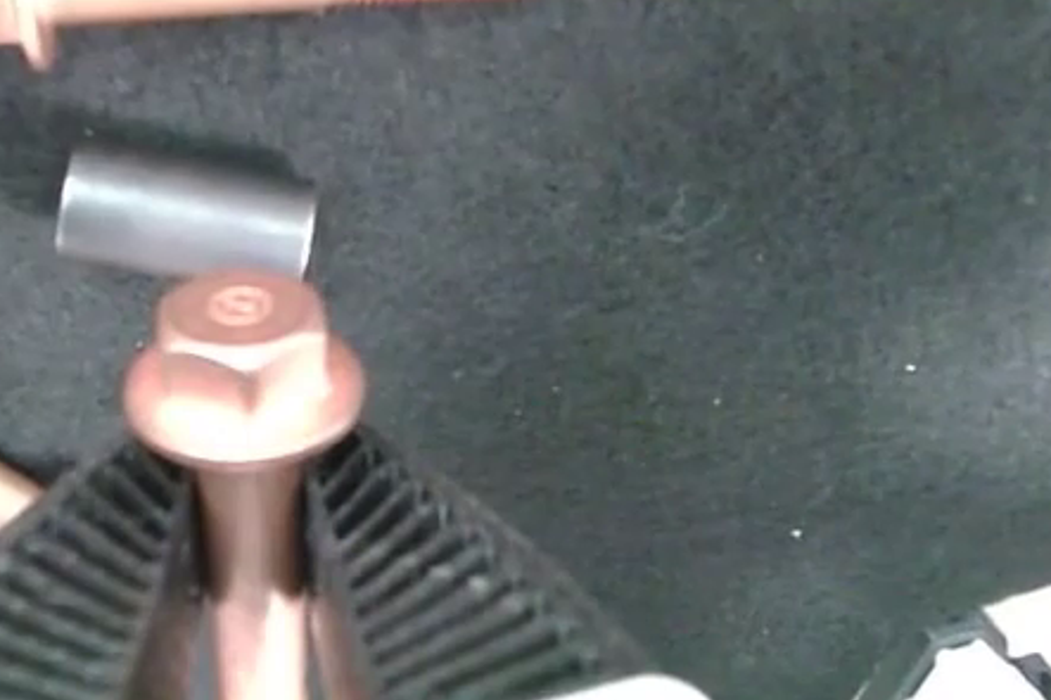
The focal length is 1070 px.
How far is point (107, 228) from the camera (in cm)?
15.8
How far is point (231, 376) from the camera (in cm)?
9.9
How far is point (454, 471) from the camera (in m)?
0.190
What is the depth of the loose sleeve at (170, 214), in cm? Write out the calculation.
Actual span ≈ 3.7 cm
Edges: (61, 200), (315, 234)
Span in pixels = sqrt((315 - 61)^2 + (234 - 200)^2) = 256 px
Distance = focal length * actual span / span in pixels = 1070 * 3.7 / 256 = 15.5 cm
